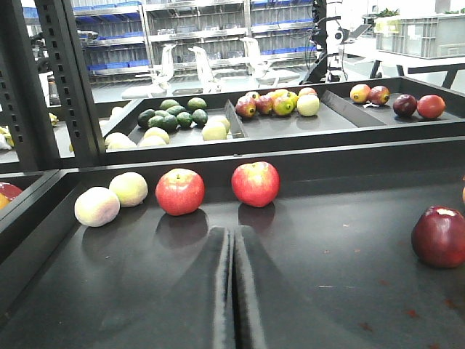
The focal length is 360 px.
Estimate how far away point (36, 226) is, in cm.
69.1
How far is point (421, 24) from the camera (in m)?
2.044
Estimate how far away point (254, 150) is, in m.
0.928
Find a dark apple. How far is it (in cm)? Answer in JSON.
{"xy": [438, 233], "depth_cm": 49.5}
